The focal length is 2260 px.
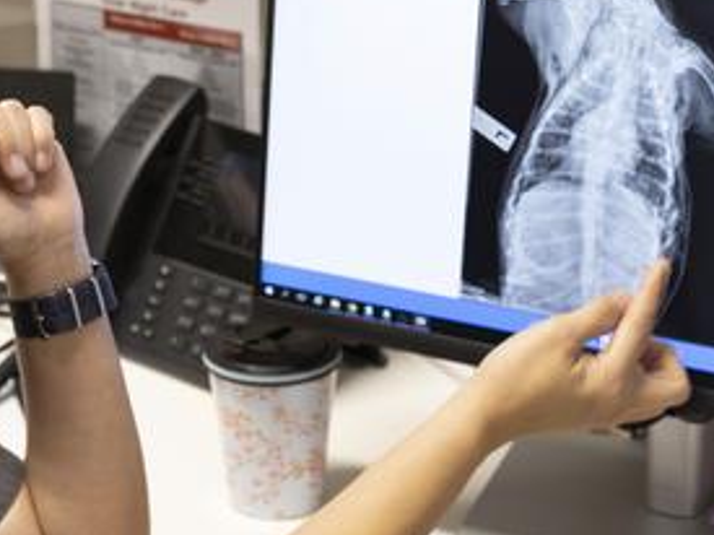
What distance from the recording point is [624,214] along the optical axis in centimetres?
146

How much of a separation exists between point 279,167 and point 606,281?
9.9 inches

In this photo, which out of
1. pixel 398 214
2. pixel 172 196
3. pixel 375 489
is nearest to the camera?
pixel 375 489

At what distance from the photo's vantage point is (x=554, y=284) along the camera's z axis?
58.8 inches

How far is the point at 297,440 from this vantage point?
1.56 meters

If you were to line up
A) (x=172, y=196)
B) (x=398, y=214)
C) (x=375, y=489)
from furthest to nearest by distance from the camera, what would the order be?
(x=172, y=196), (x=398, y=214), (x=375, y=489)

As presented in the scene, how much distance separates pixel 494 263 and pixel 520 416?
18 centimetres

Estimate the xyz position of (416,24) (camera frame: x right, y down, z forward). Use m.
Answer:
(0.04, -0.16, 1.49)

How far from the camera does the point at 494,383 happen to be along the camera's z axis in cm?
135

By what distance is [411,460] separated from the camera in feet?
4.24

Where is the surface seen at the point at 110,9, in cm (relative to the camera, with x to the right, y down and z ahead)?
(-21, -22, 192)

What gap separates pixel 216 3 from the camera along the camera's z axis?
73.2 inches

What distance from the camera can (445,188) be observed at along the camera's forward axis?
1517 millimetres

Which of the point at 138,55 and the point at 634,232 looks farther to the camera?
the point at 138,55

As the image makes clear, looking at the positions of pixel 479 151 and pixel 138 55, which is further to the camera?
pixel 138 55

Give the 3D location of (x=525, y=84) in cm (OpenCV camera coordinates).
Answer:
(11, -12, 147)

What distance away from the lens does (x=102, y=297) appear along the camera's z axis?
1.47 m

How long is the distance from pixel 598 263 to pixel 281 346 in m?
0.24

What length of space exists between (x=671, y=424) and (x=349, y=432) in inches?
10.5

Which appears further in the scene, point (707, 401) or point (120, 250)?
point (120, 250)

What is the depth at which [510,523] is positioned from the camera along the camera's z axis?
61.7 inches

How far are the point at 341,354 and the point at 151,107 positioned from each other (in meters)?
0.31

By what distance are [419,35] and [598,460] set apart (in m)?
0.37
